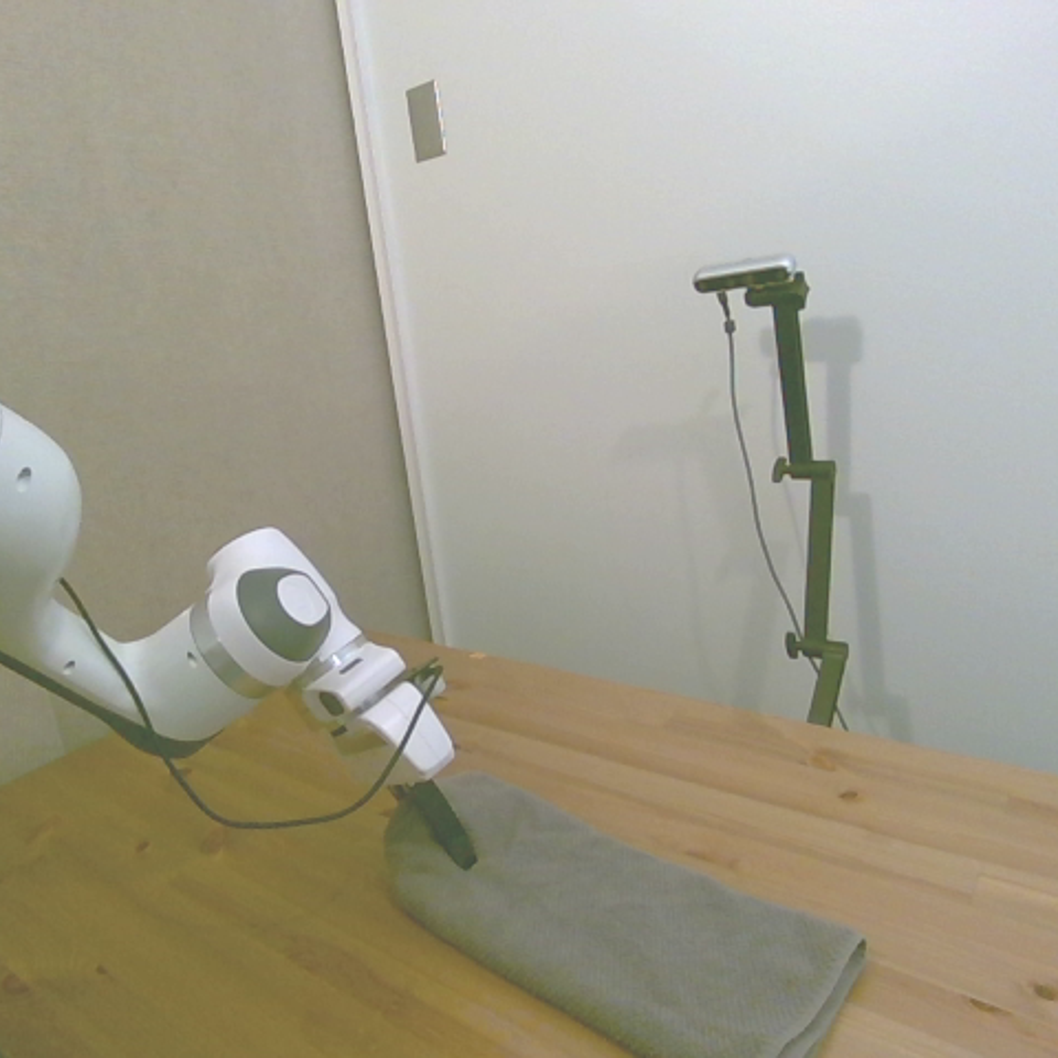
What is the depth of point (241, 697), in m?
0.671
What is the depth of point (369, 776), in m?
0.810
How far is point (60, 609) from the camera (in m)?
0.632
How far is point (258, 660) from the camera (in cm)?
65.4
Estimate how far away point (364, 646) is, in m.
0.764
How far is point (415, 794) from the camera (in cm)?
75.8
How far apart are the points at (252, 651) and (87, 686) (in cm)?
11.9
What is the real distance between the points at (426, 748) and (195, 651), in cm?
19.4
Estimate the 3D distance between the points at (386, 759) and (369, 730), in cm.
2.8
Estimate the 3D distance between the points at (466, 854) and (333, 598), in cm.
25.2
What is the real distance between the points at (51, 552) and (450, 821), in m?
0.413
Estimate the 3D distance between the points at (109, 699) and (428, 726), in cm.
24.3
